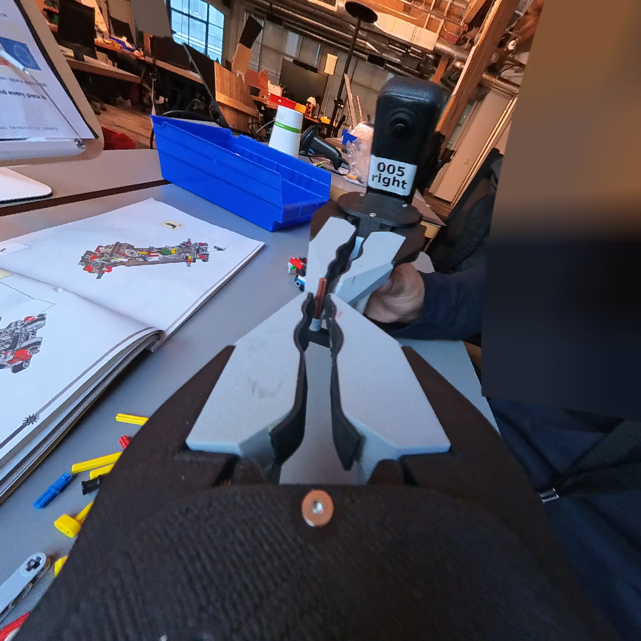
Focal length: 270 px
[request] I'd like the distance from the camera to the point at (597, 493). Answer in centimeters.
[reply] 21.7 cm
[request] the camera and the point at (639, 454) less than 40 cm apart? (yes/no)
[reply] Yes
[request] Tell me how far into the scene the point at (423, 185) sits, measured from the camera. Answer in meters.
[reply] 2.379 m
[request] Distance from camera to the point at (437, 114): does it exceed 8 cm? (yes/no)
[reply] Yes
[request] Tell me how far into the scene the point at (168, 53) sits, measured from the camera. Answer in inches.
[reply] 108.9 in
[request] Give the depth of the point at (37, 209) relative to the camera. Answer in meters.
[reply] 0.326 m
